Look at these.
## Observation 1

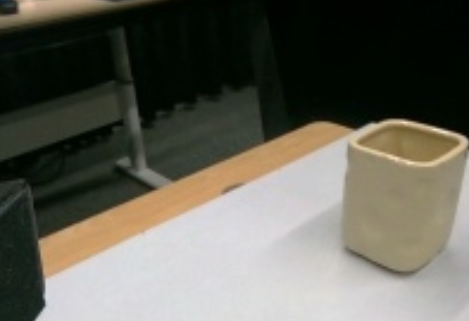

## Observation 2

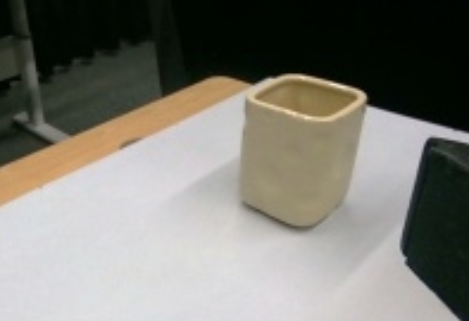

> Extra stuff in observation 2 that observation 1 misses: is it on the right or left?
right
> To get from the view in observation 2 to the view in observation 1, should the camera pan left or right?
left
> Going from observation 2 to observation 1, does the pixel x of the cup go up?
yes
